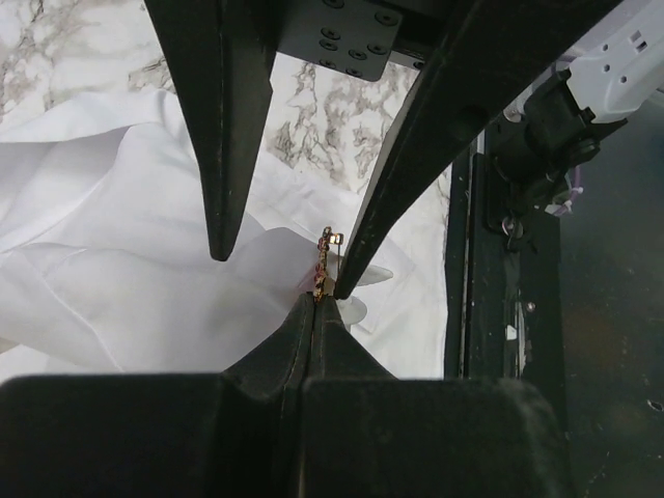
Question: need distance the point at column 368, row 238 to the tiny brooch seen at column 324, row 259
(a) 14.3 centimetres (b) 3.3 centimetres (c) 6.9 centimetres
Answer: b

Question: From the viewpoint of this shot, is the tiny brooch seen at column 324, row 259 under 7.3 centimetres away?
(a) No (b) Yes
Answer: a

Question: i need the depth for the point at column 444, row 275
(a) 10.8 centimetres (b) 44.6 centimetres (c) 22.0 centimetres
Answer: b

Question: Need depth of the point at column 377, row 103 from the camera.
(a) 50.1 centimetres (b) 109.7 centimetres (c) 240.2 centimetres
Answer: a

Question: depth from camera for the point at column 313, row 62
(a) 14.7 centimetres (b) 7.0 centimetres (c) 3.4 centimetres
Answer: a

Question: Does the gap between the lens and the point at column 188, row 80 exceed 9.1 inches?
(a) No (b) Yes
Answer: a

